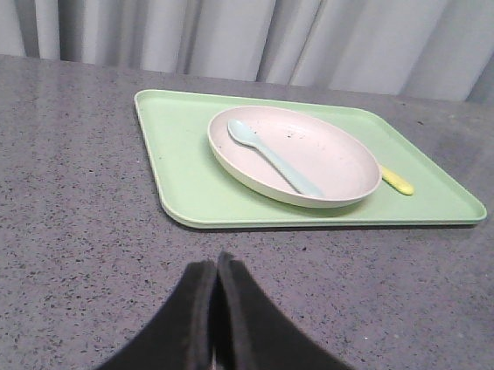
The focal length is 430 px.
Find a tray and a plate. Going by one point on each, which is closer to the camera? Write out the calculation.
Tray: at (201, 196), depth ≈ 41.5 cm
Plate: at (337, 163), depth ≈ 51.6 cm
Depths: 41.5 < 51.6
Closer: tray
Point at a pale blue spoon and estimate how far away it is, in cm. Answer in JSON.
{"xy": [238, 130], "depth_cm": 51.7}
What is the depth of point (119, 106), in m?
0.54
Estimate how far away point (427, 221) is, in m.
0.45
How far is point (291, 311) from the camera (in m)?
0.33
